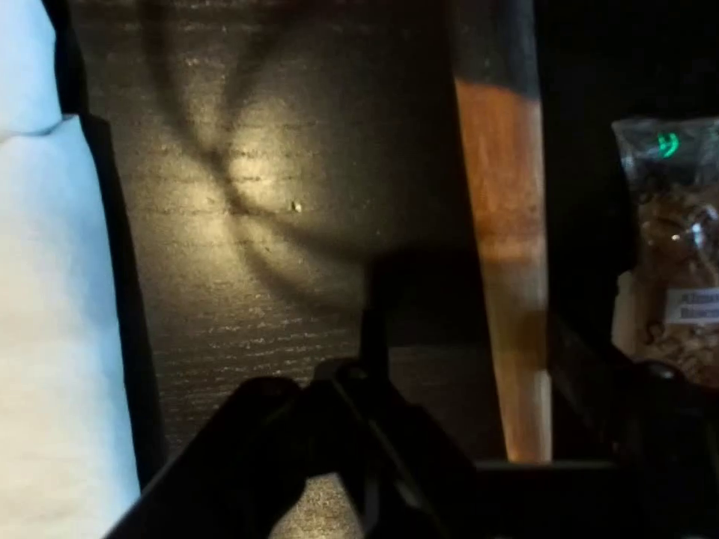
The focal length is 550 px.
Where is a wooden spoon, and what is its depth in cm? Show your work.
Pixel: (507, 187)
Edges: (474, 233), (545, 227)
Span in the image = √((545 - 474)² + (233 - 227)²) = 71 px
Physical span ≈ 1.9 cm
Depth = focal length · physical span / span in the image = 550 · 1.9 / 71 = 14.7 cm
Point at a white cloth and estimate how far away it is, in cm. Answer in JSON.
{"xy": [1, 314], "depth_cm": 16.0}
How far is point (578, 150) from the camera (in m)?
0.16
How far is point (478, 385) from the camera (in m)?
0.18
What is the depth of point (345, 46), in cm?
15.7
